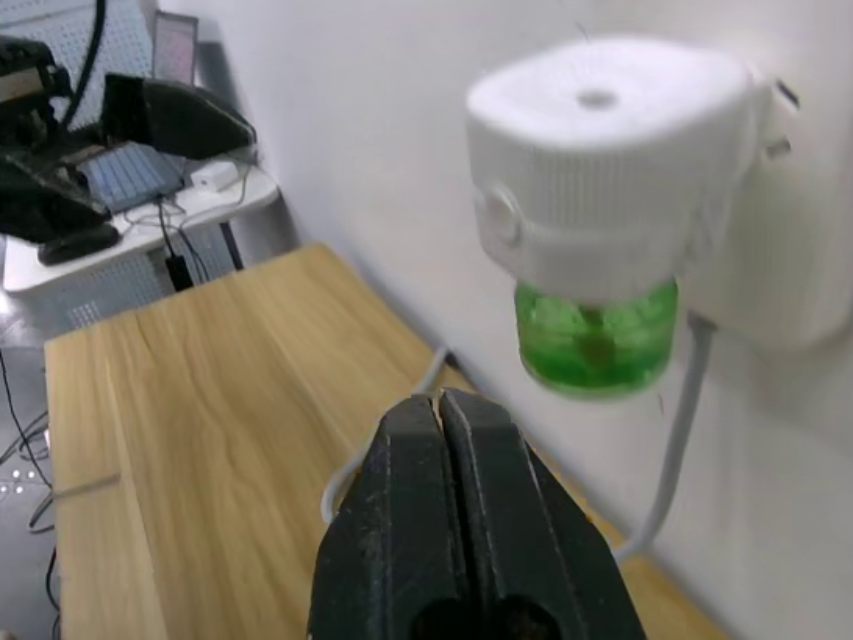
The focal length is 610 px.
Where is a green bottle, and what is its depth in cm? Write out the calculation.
Location: (606, 348)
Edges: (519, 340), (672, 339)
Apparent size = √((672 − 519)² + (340 − 339)²) = 153 px
Physical size ≈ 4.3 cm
Depth = focal length × physical size ÷ apparent size = 610 × 4.3 ÷ 153 = 17.1 cm
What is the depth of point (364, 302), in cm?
59.8
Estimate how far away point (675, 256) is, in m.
0.15
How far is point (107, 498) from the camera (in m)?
0.44
